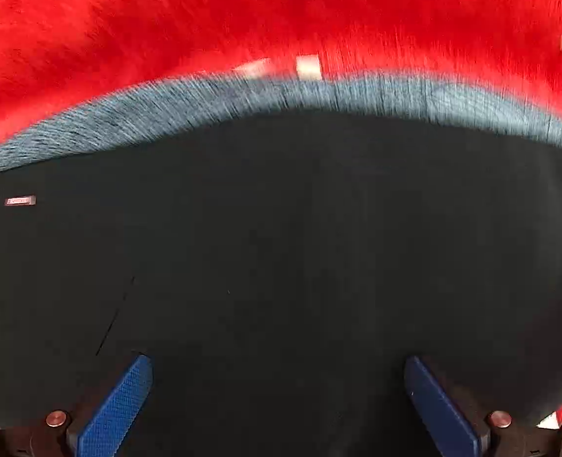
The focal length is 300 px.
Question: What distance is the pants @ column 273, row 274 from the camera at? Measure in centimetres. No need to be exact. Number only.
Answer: 12

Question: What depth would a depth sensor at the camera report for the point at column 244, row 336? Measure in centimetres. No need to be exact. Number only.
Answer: 11

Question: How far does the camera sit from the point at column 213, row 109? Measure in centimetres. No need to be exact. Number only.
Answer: 15

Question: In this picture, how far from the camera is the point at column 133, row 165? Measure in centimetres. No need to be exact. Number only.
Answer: 14

